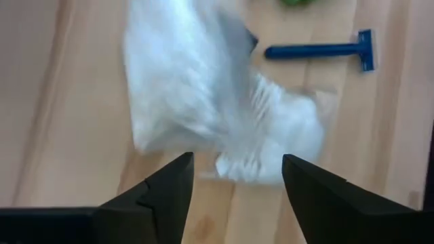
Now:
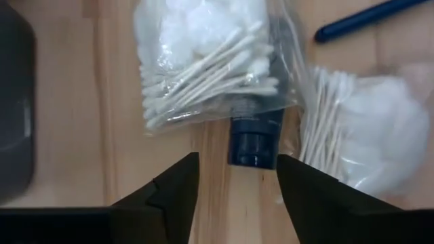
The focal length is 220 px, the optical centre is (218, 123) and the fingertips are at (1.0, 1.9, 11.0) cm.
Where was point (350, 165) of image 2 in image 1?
[265, 154]
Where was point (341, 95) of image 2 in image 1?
[271, 100]
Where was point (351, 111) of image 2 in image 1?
[275, 113]
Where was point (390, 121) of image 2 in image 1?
[299, 129]
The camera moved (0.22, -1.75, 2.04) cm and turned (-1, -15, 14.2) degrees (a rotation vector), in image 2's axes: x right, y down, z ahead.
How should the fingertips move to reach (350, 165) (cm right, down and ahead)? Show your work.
Same point in image 1: (265, 154)
Lens distortion: small
With the camera's turn undone = (265, 154) rotated by (1, 15, -14.2) degrees = (336, 132)
Shift in y = 132 - 165 = -33 px
Pixels from centre = 132 - 123 = 9 px
Depth = (focal length · move down - pixels from centre · move ahead) / shift = (220 · (-1.75) - 9 · 2.04) / (-33) = (-385 - 18.36) / (-33) = -403.36 / (-33) = 12.2 cm
Right of the camera = (x - centre x) · depth / focal length = (350 - 218) · 12.2 / 220 = 7.3 cm
Down from the camera = (y - centre y) · depth / focal length = (165 - 123) · 12.2 / 220 = 2.3 cm
Offset = (right, down, depth) - fingertips = (7.3, 2.3, 12.2) - (1.0, 1.9, 11.0) = (6.3, 0.4, 1.2) cm
Between the fingers? no
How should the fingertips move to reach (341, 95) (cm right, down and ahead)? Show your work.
Same point in image 1: (271, 100)
Lens distortion: small
With the camera's turn undone = (271, 100) rotated by (1, 15, -14.2) degrees = (328, 72)
Shift in y = 72 - 95 = -23 px
Pixels from centre = 72 - 123 = -51 px
Depth = (focal length · move down - pixels from centre · move ahead) / shift = (220 · (-1.75) - (-51) · 2.04) / (-23) = (-385 - (-104.04)) / (-23) = -280.96 / (-23) = 12.2 cm
Right of the camera = (x - centre x) · depth / focal length = (341 - 218) · 12.2 / 220 = 6.8 cm
Down from the camera = (y - centre y) · depth / focal length = (95 - 123) · 12.2 / 220 = -1.6 cm
Offset = (right, down, depth) - fingertips = (6.8, -1.6, 12.2) - (1.0, 1.9, 11.0) = (5.8, -3.5, 1.2) cm
Between the fingers? no
